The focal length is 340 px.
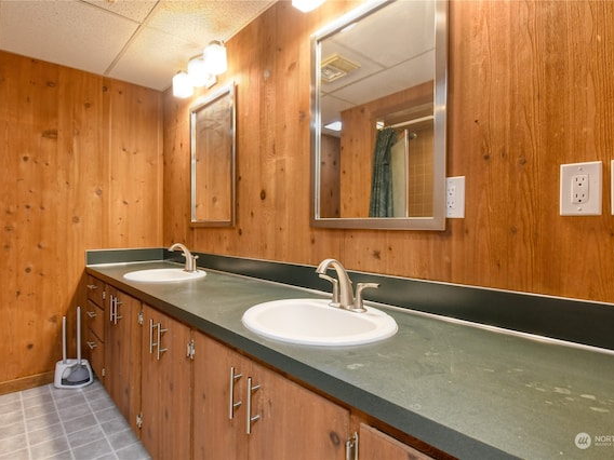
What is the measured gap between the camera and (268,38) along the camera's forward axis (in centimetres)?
175

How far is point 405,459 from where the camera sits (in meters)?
0.53

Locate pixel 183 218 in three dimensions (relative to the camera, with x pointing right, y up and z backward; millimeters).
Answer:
(-935, 86, -2543)

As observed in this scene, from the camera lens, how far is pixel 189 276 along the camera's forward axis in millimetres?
1890

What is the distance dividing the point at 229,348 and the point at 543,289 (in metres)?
0.85

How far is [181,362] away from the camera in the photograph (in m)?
1.22

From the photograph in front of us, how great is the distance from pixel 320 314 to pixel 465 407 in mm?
700

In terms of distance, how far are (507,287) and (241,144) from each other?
60.5 inches

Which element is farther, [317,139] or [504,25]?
[317,139]

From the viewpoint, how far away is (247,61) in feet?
6.26

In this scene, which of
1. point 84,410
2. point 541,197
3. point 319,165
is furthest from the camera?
point 84,410

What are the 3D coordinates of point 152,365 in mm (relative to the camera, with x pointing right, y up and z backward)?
(-655, -577, -1433)

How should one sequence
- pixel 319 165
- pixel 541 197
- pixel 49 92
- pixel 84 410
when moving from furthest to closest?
pixel 49 92 > pixel 84 410 > pixel 319 165 > pixel 541 197

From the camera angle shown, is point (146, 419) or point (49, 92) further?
point (49, 92)

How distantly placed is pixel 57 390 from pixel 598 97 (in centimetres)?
309

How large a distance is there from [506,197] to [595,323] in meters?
0.36

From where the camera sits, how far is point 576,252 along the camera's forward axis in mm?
806

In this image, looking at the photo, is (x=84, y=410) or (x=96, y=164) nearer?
(x=84, y=410)

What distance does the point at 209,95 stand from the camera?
2235 mm

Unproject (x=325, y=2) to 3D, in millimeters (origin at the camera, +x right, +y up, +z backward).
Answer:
(82, 986, -1455)

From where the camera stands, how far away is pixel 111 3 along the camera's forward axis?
1.71 metres

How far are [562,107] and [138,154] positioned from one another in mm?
2775

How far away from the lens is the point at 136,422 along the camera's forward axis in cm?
160
